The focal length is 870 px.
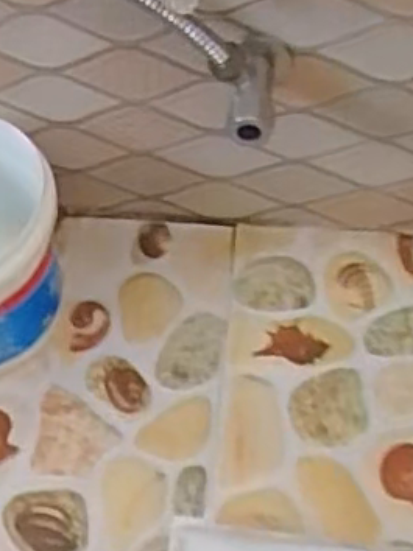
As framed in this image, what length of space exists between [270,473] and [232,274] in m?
0.160

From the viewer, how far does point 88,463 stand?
649 millimetres

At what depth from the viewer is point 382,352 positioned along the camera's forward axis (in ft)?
2.247

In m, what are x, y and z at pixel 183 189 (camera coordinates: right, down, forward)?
(-0.019, -0.071, 0.716)

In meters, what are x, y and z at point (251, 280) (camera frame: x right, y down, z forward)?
(0.036, 0.003, 0.718)

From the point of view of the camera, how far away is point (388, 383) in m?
0.671

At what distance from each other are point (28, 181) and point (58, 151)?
2.62 inches

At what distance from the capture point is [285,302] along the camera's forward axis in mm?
706

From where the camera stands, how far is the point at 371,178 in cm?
67.7

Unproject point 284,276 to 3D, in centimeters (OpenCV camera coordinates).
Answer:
(6.2, -0.1, 71.7)

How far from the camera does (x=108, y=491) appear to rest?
640 millimetres

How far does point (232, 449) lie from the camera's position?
2.128ft

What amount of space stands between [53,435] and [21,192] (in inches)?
7.02

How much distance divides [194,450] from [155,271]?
0.151m

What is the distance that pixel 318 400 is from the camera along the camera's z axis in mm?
664

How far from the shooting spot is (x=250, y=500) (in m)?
0.632
